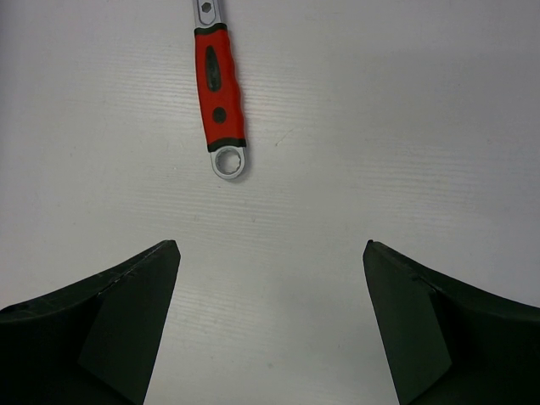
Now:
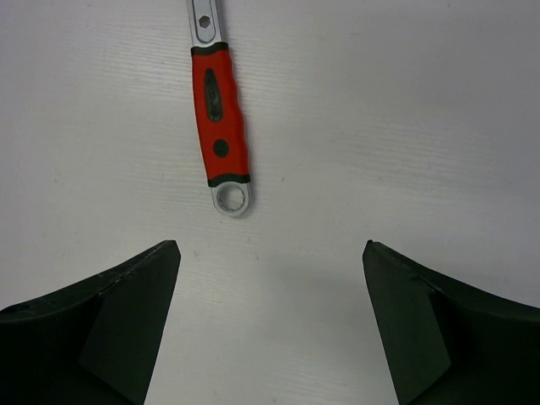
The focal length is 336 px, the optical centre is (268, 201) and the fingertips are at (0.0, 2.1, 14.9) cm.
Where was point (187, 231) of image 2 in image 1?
[188, 197]
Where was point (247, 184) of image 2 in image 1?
[243, 148]
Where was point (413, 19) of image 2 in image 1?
out of view
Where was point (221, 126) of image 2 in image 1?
[219, 96]
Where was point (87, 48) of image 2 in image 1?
[103, 37]
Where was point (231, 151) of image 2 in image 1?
[228, 118]
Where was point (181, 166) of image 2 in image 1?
[184, 136]
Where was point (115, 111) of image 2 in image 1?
[126, 90]
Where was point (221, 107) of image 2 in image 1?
[220, 79]
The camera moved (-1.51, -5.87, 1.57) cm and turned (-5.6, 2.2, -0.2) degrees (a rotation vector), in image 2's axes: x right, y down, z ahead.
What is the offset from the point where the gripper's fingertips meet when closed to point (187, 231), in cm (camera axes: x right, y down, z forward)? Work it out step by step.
In image 1: (188, 197)
Lens distortion: small
Without the rotation = (188, 197) rotated by (5.6, -2.2, 0.2) degrees = (174, 163)
Disparity in y = 163 - 231 = -68 px
Pixels from centre = 163 - 201 = -38 px
Depth = (focal length * move down - pixels from centre * move ahead) / disparity = (336 * (-5.87) - (-38) * 1.57) / (-68) = (-1972.32 - (-59.66)) / (-68) = -1912.66 / (-68) = 28.1 cm
Right of the camera = (x - centre x) * depth / focal length = (187 - 268) * 28.1 / 336 = -6.8 cm
Down from the camera = (y - centre y) * depth / focal length = (231 - 201) * 28.1 / 336 = 2.5 cm
From the fingertips = (right, down, depth) - fingertips = (-6.8, 2.5, 28.1) - (0.0, 2.1, 14.9) = (-6.8, 0.4, 13.2) cm
Would the fingertips close on that exact spot? no
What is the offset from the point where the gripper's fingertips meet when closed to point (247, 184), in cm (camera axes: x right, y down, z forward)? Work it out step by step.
In image 1: (243, 148)
Lens distortion: small
Without the rotation = (243, 148) rotated by (5.6, -2.2, 0.2) degrees = (230, 113)
Disparity in y = 113 - 184 = -71 px
Pixels from centre = 113 - 201 = -88 px
Depth = (focal length * move down - pixels from centre * move ahead) / disparity = (336 * (-5.87) - (-88) * 1.57) / (-71) = (-1972.32 - (-138.16)) / (-71) = -1834.16 / (-71) = 25.8 cm
Right of the camera = (x - centre x) * depth / focal length = (247 - 268) * 25.8 / 336 = -1.6 cm
Down from the camera = (y - centre y) * depth / focal length = (184 - 201) * 25.8 / 336 = -1.3 cm
From the fingertips = (right, down, depth) - fingertips = (-1.6, -1.3, 25.8) - (0.0, 2.1, 14.9) = (-1.6, -3.4, 10.9) cm
Would the fingertips close on that exact spot? no
